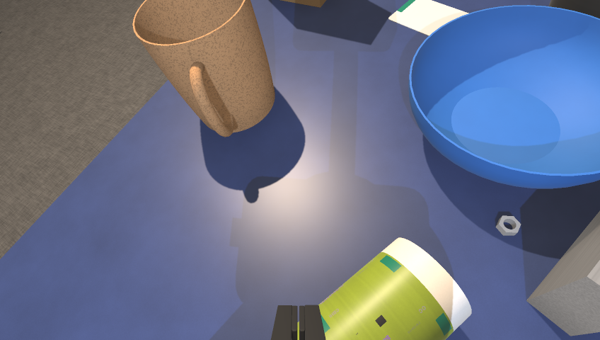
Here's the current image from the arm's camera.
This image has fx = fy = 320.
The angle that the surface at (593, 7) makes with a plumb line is 4 deg.
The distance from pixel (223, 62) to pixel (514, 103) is 257 millimetres.
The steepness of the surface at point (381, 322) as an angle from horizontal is 5 deg.
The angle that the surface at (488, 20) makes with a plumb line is 6 deg.
